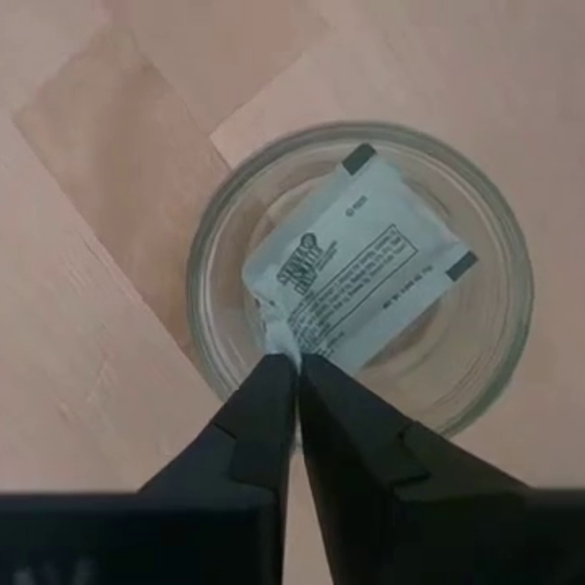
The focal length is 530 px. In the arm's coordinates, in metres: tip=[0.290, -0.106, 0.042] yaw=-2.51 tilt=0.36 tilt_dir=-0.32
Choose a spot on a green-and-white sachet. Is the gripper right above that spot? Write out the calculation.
Green-and-white sachet: pixel (361, 277)
Spot straight below the gripper: (309, 341)
Gap right in the picture ~ 0.015 m
Gap up in the picture ~ 0.022 m
Picture right, in the arm's axes = (cos(yaw), sin(yaw)) = (cos(-2.51), sin(-2.51)) = (-0.807, -0.590)
Picture up, in the arm's axes = (-sin(yaw), cos(yaw)) = (0.590, -0.807)
Move = gap right * picture right + gap up * picture up = 0.015 * (-0.807, -0.590) + 0.022 * (0.590, -0.807) = (0.001, -0.027) m
Target = tip + move = (0.290, -0.106) + (0.001, -0.027) = (0.291, -0.133) m
Length of the move = sqrt(0.001**2 + (-0.027)**2) = 0.027 m
Lined up (within 0.02 m)? 0.027 >= 0.02, so no
